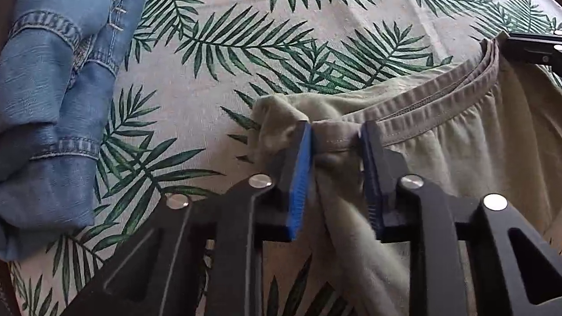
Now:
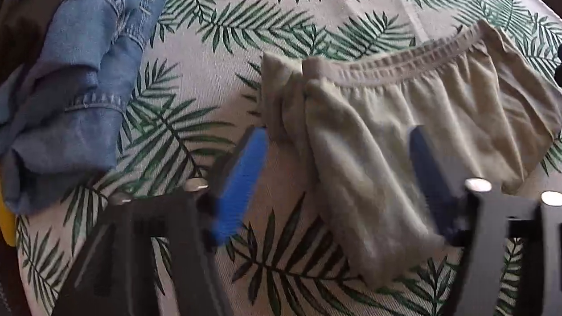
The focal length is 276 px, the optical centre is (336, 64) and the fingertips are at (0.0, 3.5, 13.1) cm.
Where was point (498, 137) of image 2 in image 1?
[528, 178]
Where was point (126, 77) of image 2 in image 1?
[96, 114]
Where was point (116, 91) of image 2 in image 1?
[85, 133]
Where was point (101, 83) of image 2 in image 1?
[64, 129]
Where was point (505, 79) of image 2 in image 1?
[535, 107]
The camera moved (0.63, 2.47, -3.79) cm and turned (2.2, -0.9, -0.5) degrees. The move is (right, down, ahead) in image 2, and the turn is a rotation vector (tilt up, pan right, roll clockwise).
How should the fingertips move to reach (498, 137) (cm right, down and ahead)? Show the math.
In image 1: (528, 178)
Lens distortion: too large to triangulate
Estimated depth ≈ 15.6 cm
Right of the camera ≈ 10.8 cm
Down from the camera ≈ 4.9 cm
From the fingertips = (right, down, depth) − fingertips = (10.8, 4.9, 15.6) − (0.0, 3.5, 13.1) = (10.8, 1.4, 2.5) cm
Between the fingers? no
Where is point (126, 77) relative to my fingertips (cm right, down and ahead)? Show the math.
In image 1: (96, 114)
Lens distortion: too large to triangulate
Estimated depth ≈ 16.0 cm
Right of the camera ≈ -15.4 cm
Down from the camera ≈ 1.0 cm
From the fingertips = (right, down, depth) − fingertips = (-15.4, 1.0, 16.0) − (0.0, 3.5, 13.1) = (-15.4, -2.5, 2.9) cm
Between the fingers? no
